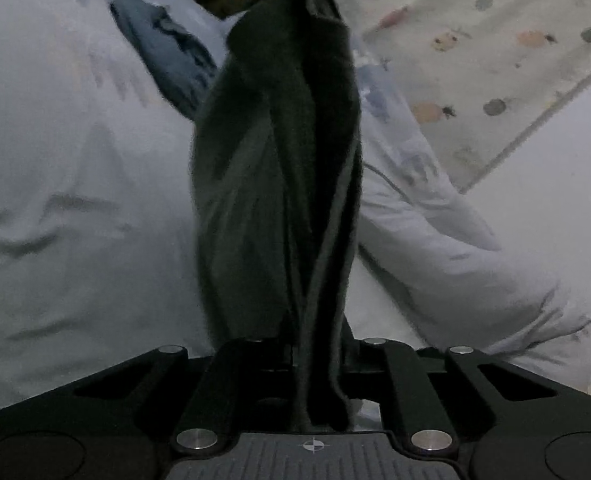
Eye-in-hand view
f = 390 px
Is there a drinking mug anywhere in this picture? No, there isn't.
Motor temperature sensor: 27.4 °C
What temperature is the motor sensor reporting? The motor temperature sensor reads 27.4 °C.
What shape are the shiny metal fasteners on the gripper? Round
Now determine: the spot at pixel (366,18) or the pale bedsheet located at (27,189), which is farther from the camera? The spot at pixel (366,18).
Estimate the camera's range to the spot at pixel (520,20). Approximately 121.4 cm.
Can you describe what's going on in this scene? A black gripper is holding up a dark grey-green piece of fabric that hangs down between its jaws. Behind it are rumpled pale bedding and a small piece of blue cloth. A cream surface with a scattered fruit-like print shows at the upper right.
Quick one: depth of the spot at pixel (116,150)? Approximately 33.6 cm.
